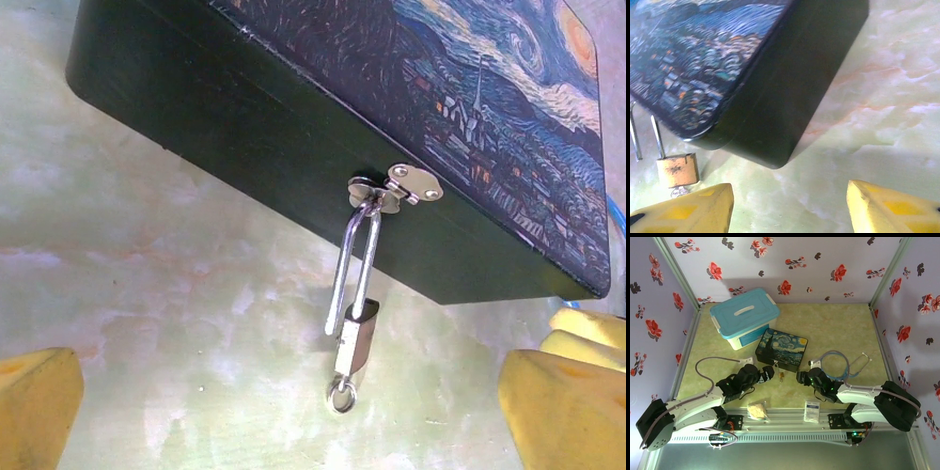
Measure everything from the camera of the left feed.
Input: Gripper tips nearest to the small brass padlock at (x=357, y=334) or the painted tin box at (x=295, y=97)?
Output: The nearer one: the painted tin box.
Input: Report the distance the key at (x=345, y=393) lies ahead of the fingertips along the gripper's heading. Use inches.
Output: Looks like 2.6 in.
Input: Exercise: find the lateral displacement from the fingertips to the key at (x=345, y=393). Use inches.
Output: Roughly 1.1 in right.
